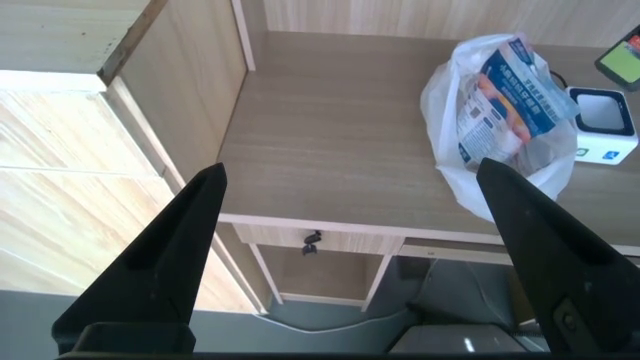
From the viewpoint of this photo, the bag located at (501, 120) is 18in away.
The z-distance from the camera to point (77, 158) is 14in.
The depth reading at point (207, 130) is 19in.
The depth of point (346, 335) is 40in.
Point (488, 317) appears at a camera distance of 41in.
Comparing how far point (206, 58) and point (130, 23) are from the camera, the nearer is point (130, 23).
